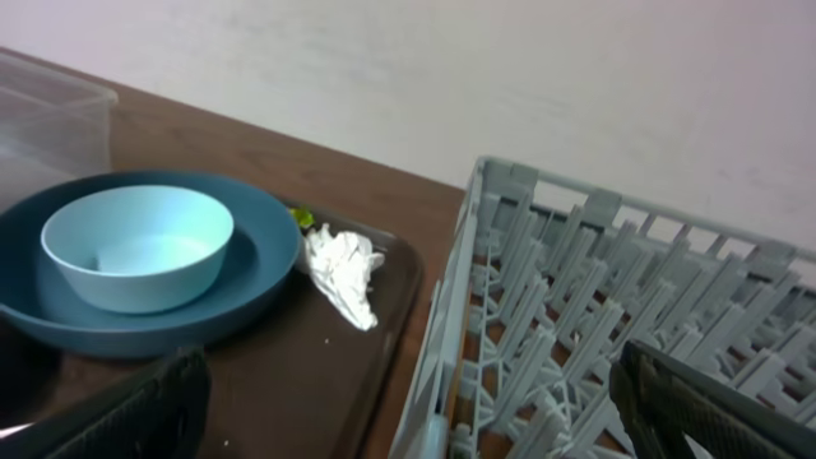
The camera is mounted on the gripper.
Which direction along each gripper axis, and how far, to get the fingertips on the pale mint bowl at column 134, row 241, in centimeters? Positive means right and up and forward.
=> [-22.6, -8.2, 23.3]
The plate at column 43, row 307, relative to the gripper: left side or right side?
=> left
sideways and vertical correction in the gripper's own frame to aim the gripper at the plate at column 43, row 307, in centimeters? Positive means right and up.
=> [-23.9, -9.0]
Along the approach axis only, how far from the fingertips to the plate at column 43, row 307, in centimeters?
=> 15.0
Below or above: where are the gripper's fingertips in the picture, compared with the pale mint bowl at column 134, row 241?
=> below
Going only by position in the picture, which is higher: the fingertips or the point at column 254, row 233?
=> the point at column 254, row 233
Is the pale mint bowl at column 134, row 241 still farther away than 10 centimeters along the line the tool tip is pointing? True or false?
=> true
